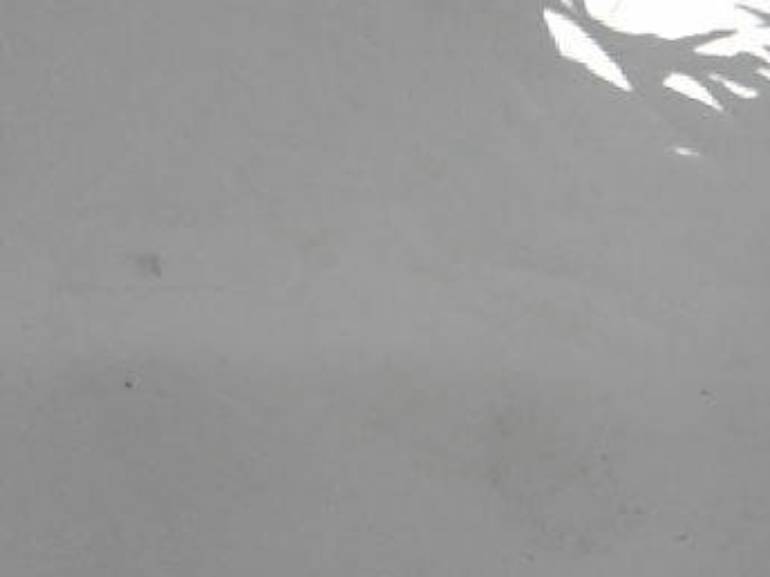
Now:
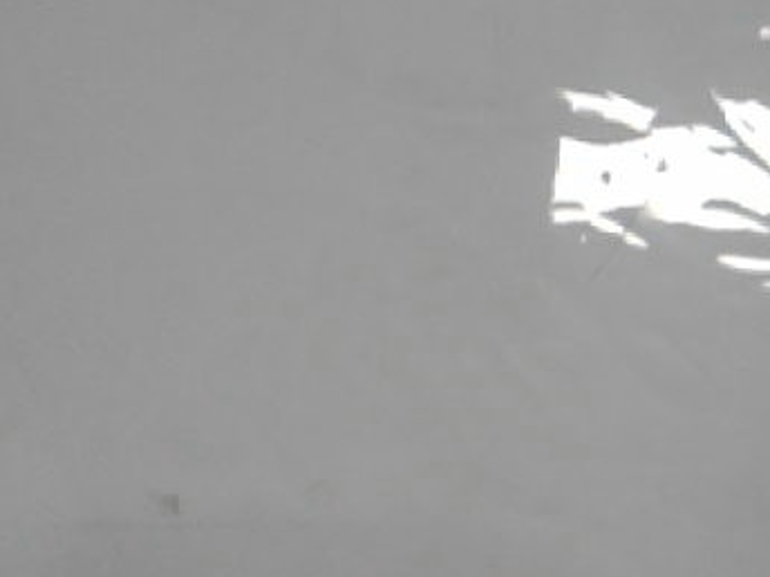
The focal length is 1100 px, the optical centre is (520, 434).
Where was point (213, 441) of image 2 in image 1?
[194, 197]
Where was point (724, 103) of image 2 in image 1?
out of view
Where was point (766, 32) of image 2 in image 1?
out of view
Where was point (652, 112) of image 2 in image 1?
out of view
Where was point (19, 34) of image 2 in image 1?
out of view
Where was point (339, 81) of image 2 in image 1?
out of view
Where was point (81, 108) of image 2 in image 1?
out of view
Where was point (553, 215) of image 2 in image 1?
out of view
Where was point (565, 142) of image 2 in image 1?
out of view
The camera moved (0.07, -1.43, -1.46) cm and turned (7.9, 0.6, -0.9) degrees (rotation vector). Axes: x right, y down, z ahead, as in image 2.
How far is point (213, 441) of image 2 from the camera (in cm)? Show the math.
Same point in image 1: (194, 197)
Lens distortion: small
With the camera's turn undone = (194, 197) rotated by (-7.9, -0.6, 0.9) degrees = (191, 347)
Parallax in y = 347 - 441 = -94 px
Pixels from centre = 347 - 434 = -87 px
Depth = (focal length * move down - pixels from centre * move ahead) / parallax = (1100 * (-1.43) - (-87) * (-1.46)) / (-94) = (-1573 - 127.02) / (-94) = -1700.02 / (-94) = 18.1 cm
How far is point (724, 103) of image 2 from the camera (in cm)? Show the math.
Same point in image 1: out of view, so can't triangulate
Depth ≈ 19.5 cm
